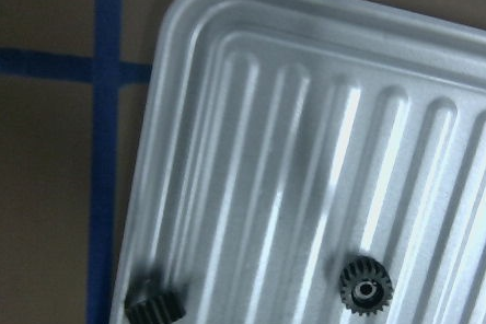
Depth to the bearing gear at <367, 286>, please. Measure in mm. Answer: 211 millimeters.
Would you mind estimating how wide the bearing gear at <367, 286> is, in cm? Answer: Something like 2.0 centimeters.
